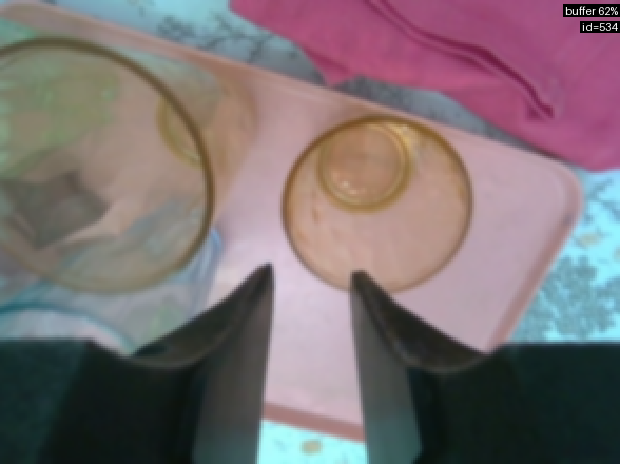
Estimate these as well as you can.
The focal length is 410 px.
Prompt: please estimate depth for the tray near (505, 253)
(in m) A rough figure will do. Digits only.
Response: 0.28

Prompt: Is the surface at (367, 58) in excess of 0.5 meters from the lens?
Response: no

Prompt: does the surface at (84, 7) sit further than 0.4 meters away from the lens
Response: no

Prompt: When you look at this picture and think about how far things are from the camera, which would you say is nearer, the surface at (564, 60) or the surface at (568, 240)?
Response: surface at (564, 60)

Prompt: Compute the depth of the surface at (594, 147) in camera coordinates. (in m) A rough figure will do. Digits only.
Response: 0.23

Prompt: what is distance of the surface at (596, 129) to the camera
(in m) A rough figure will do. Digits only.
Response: 0.23

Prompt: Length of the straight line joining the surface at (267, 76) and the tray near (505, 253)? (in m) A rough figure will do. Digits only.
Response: 0.20

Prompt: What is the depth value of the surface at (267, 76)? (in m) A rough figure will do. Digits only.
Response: 0.24

